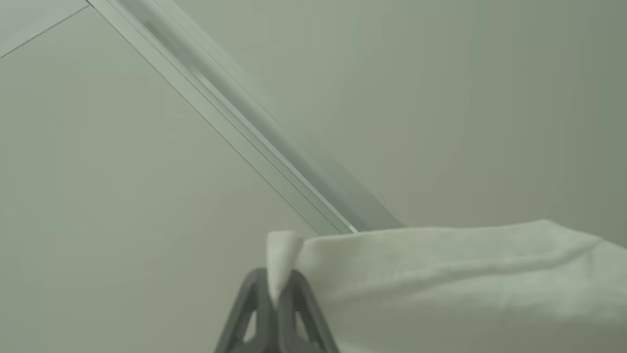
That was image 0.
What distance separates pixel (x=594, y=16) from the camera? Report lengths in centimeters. 59.6 cm
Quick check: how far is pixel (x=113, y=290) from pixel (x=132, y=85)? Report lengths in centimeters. 23.1 cm
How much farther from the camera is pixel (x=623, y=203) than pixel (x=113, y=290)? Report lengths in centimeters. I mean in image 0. 10.7 cm
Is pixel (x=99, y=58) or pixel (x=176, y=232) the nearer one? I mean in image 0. pixel (x=176, y=232)
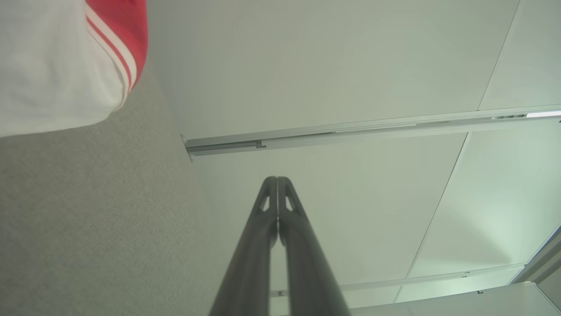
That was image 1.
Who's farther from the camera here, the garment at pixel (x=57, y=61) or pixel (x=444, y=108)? pixel (x=444, y=108)
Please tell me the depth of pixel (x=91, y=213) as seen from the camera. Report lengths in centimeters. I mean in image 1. 17.2 cm
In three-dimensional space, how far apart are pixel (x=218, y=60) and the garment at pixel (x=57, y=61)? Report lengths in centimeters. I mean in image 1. 53.5 cm
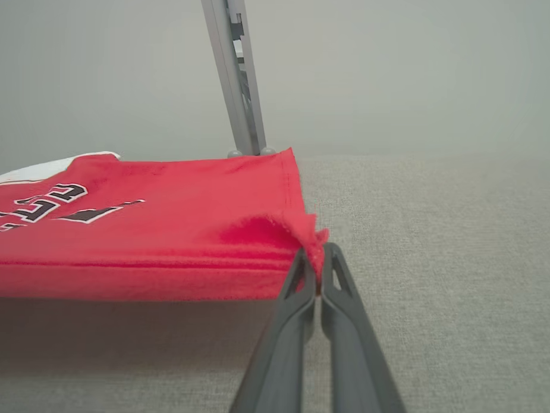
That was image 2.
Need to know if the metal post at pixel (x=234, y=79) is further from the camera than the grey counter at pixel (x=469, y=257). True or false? true
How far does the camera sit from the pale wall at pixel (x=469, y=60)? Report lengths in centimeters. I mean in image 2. 51.3 cm
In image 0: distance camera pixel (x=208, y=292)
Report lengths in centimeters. 42.0 cm
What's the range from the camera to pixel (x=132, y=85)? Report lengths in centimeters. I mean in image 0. 51.0 cm
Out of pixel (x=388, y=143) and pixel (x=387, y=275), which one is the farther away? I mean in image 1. pixel (x=387, y=275)
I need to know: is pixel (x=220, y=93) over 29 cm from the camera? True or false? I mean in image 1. true
